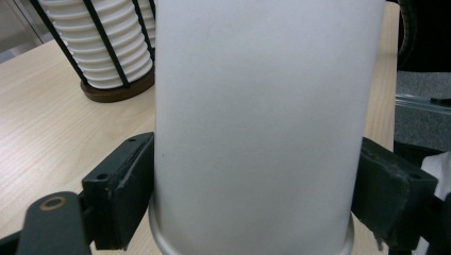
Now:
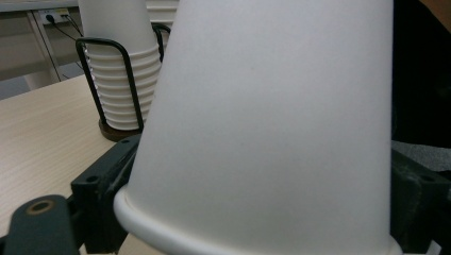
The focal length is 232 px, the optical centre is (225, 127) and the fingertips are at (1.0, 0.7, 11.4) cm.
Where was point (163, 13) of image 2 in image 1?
out of view
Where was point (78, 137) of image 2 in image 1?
[61, 102]
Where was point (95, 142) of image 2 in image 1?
[81, 105]
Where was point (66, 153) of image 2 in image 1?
[51, 120]
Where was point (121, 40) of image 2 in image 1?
out of view
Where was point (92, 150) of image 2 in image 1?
[78, 113]
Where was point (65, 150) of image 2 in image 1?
[50, 117]
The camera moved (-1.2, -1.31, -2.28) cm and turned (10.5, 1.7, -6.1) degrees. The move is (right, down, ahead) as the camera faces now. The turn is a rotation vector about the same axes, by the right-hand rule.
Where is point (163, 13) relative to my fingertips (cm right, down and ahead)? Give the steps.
Same point in image 1: out of view, so can't triangulate
Depth by eye ≈ 27.8 cm
Right of the camera ≈ -7.6 cm
Down from the camera ≈ -13.8 cm
Offset = (right, down, depth) − fingertips = (-7.6, -13.8, 27.8) − (1.0, 0.7, 11.4) = (-8.6, -14.5, 16.4) cm
Between the fingers? no
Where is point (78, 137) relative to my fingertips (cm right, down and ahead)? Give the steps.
Same point in image 1: (61, 102)
Lens distortion: small
Without the rotation = (61, 102) rotated by (-10.5, -1.7, 6.1) degrees = (54, 127)
Parallax in x = 54 − 78 = -24 px
Pixels from centre = 54 − 225 = -171 px
Depth = (focal length × move right − pixels from centre × move ahead) / parallax = (232 × (-1.2) − (-171) × (-2.28)) / (-24) = (-278.4 − 389.88) / (-24) = -668.28 / (-24) = 27.8 cm
Right of the camera ≈ -17.9 cm
Down from the camera ≈ 1.2 cm
Offset = (right, down, depth) − fingertips = (-17.9, 1.2, 27.8) − (1.0, 0.7, 11.4) = (-18.9, 0.5, 16.4) cm
Between the fingers? no
